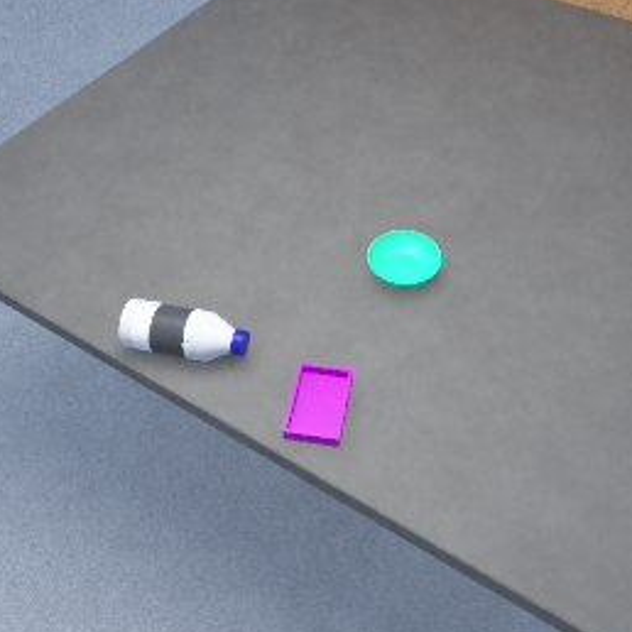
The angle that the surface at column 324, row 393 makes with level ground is 0 deg.
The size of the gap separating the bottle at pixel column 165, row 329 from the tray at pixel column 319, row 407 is 6.5 cm.
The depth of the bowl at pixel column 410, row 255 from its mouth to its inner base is 2.1 cm.
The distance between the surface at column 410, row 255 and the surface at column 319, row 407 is 25.9 cm.
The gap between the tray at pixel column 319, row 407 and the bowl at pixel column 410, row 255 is 13.6 cm.
